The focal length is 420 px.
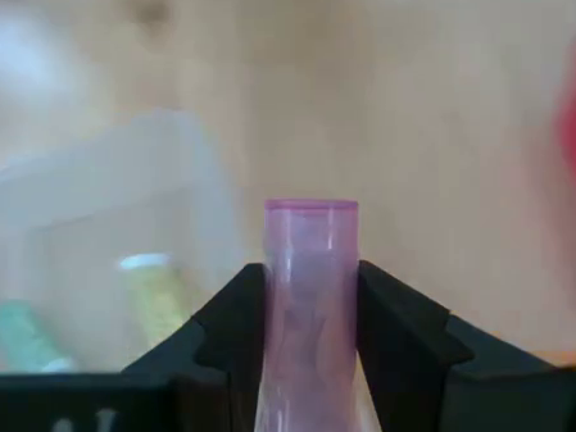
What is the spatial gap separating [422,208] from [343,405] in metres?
0.143

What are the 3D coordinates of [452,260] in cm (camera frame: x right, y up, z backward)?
(8.0, -2.2, -20.6)

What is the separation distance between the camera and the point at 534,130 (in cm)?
21.2

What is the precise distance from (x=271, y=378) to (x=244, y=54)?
229 millimetres

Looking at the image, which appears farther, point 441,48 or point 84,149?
point 84,149

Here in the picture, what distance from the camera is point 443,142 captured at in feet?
0.729

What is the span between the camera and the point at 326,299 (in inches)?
3.71

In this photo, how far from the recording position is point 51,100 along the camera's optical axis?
306mm

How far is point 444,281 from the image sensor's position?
0.204m

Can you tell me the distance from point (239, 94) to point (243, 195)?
68 mm

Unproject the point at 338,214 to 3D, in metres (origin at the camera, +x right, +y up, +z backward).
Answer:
(0.012, 0.000, -0.099)

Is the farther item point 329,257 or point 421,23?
point 421,23

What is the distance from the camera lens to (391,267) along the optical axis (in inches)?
8.37

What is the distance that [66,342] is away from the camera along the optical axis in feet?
0.814

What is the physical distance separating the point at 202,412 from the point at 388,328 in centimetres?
4.5

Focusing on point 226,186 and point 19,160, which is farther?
point 19,160

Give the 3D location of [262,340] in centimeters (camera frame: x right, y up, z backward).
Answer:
(-0.6, -2.7, -9.1)

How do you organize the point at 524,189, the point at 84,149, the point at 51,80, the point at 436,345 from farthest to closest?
the point at 51,80, the point at 84,149, the point at 524,189, the point at 436,345

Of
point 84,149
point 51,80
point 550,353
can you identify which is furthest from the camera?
point 51,80

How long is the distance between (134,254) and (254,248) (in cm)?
7.8

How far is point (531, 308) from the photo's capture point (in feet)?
0.631

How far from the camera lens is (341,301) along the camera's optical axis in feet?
0.312

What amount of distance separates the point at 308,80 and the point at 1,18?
288mm
